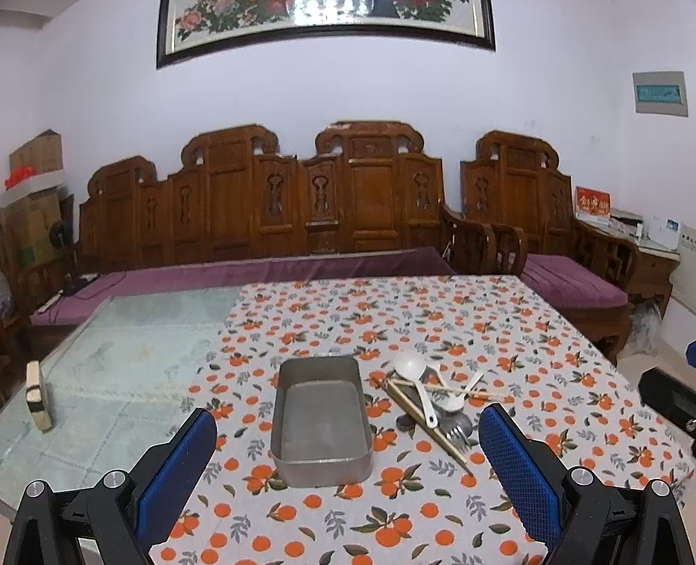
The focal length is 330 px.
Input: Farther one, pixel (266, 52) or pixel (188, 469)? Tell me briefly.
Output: Of pixel (266, 52) and pixel (188, 469), the camera is farther from pixel (266, 52).
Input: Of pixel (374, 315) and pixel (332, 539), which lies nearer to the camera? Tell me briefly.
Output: Of pixel (374, 315) and pixel (332, 539), the shallower in depth is pixel (332, 539).
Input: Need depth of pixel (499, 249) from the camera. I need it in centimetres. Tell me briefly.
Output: The distance from the camera to pixel (499, 249) is 117.6 centimetres.
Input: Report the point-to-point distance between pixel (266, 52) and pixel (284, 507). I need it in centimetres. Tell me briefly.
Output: The actual distance between pixel (266, 52) and pixel (284, 507) is close to 181.2 centimetres.
